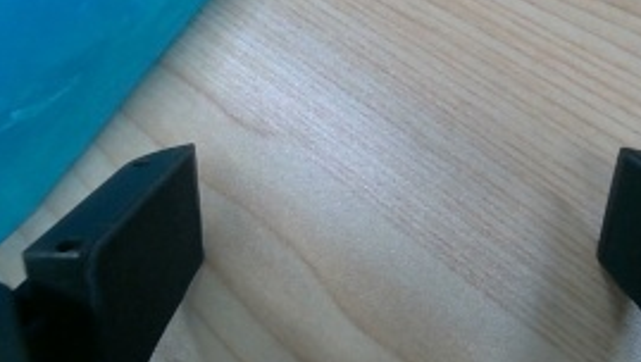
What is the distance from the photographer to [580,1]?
12.7cm

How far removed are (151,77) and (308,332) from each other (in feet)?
0.231

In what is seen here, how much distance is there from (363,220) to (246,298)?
28 millimetres

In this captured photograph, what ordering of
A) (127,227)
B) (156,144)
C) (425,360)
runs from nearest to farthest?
(127,227) < (425,360) < (156,144)

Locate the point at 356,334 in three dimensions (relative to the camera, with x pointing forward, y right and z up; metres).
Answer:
(0.097, 0.007, -0.028)

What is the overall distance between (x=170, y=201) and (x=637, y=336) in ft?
0.284

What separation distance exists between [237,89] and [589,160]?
0.081 metres

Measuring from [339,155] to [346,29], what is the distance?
0.035 metres

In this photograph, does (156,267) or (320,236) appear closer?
(156,267)

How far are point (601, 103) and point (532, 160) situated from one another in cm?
2.3

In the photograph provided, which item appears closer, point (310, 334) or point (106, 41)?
point (310, 334)

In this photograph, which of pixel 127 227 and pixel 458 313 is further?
pixel 458 313

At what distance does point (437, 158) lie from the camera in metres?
0.111

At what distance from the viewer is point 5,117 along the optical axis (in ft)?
0.394

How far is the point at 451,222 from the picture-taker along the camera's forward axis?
10.5 cm

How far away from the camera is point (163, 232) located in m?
0.080

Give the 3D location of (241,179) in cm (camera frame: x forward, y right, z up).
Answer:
(11.2, -1.7, 0.0)

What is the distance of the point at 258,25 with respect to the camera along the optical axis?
130 mm

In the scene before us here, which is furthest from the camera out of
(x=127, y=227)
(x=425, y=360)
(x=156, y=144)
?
(x=156, y=144)

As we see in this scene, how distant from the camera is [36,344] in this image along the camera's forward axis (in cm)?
6.5

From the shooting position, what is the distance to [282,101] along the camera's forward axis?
0.393 ft

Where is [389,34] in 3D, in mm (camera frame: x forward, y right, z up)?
(126, 17, 36)

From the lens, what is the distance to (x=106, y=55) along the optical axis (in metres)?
0.127
